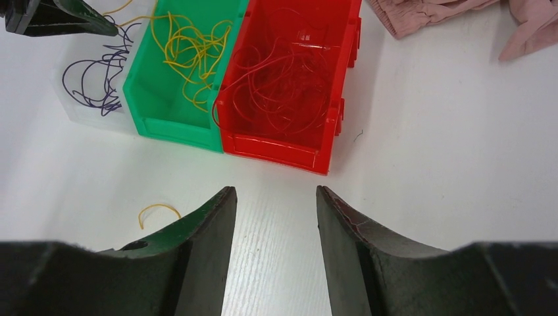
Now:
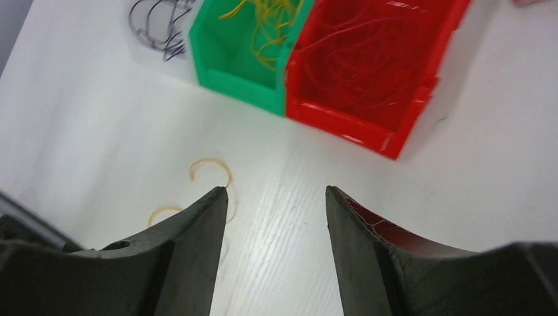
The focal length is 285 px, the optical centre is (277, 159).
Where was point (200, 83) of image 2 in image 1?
[139, 134]
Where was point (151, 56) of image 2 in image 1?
[89, 113]
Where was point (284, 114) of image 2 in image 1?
[222, 151]
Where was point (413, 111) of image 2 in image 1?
[327, 129]
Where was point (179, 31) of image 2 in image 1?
[115, 88]
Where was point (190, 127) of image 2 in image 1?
[134, 176]
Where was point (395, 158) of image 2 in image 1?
[325, 173]
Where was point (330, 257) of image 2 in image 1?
[285, 277]
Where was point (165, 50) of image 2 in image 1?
[102, 106]
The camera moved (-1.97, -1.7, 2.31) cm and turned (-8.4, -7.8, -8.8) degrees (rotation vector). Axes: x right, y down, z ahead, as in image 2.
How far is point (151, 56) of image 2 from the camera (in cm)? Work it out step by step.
Same point in image 1: (89, 113)
Lens distortion: small
Without the rotation = (89, 113) rotated by (8.4, 7.8, 8.8) degrees = (146, 49)
Disparity in y = 49 - 56 = -7 px, too small to triangulate
Depth by eye ~ 36.3 cm
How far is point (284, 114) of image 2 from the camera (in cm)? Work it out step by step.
Same point in image 1: (222, 151)
Lens distortion: small
Without the rotation = (222, 151) rotated by (8.4, 7.8, 8.8) degrees = (266, 104)
Disparity in x = 266 - 284 = -18 px
Pixels from centre = 266 - 277 = -11 px
Depth = (focal length * move right - pixels from centre * move ahead) / disparity = (285 * (-1.97) - (-11) * 2.31) / (-18) = (-561.45 - (-25.41)) / (-18) = -536.04 / (-18) = 29.8 cm
